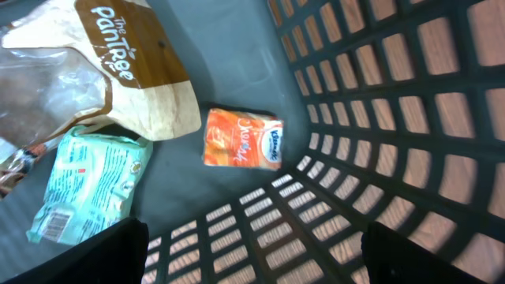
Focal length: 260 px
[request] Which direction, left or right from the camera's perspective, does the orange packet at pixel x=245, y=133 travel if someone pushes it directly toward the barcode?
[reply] left
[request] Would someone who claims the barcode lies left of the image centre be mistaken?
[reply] no
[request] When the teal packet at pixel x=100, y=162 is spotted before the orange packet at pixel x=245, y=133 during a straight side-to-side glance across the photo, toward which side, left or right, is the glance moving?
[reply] right
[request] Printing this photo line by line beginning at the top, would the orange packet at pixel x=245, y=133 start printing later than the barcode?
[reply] no
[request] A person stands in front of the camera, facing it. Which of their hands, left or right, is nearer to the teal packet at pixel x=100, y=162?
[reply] right
